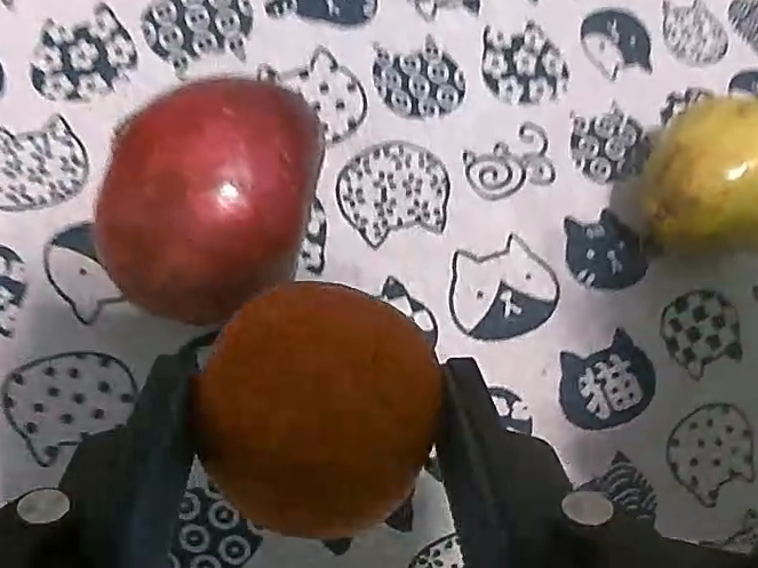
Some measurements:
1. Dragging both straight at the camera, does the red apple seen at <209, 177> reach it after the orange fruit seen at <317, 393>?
yes
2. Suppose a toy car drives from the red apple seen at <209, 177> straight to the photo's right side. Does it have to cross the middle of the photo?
yes
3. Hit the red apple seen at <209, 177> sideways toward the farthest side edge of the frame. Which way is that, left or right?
right
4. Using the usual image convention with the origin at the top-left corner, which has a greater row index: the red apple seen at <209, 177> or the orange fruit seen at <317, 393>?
the orange fruit
